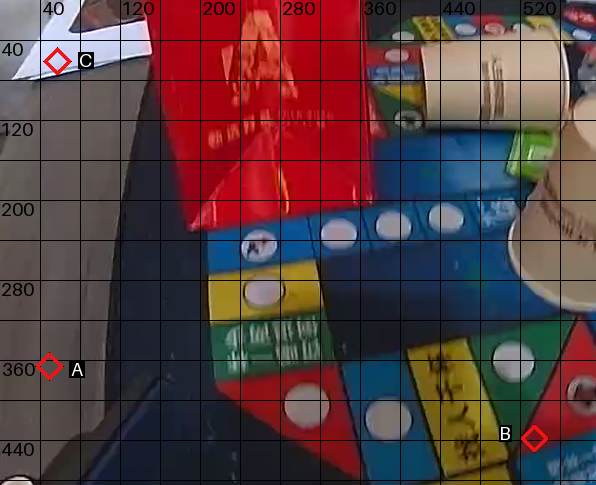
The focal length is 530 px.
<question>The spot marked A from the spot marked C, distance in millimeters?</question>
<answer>316 mm</answer>
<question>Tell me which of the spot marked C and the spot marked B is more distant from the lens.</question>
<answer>the spot marked C</answer>
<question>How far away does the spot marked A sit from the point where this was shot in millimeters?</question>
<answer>235 mm</answer>
